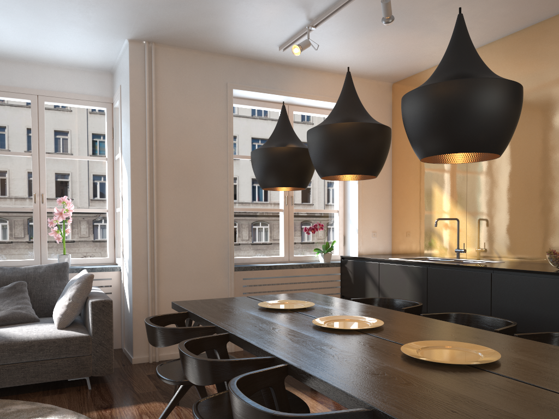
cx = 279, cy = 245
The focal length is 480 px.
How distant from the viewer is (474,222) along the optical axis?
14.5 feet

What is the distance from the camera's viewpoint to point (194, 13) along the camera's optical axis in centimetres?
362

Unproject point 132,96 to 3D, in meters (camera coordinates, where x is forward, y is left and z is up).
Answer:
(4.14, 1.26, 1.28)

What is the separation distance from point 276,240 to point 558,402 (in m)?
51.2

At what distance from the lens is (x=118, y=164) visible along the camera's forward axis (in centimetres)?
1387

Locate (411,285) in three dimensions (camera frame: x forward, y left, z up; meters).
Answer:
(4.14, -1.14, -0.34)

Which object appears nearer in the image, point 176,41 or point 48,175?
point 176,41

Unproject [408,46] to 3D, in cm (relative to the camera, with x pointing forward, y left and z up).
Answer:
(430, -115, 177)

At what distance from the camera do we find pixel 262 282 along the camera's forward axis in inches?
186

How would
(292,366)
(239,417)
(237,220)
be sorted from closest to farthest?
(239,417) → (292,366) → (237,220)

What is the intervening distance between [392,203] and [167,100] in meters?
2.66

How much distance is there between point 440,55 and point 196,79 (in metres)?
2.28

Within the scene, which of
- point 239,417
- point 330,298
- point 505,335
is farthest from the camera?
point 330,298

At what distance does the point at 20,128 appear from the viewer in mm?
52585

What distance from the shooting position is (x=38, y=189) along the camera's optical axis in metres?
4.68

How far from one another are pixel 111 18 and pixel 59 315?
2295 mm

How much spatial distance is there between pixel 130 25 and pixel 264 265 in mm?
2389

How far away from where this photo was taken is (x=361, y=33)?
400 cm

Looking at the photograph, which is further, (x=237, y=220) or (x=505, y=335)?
(x=237, y=220)

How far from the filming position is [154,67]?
4.18 m

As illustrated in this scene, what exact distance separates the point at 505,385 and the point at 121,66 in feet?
14.0

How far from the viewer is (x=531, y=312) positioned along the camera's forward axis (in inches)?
124

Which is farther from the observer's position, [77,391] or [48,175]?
[48,175]
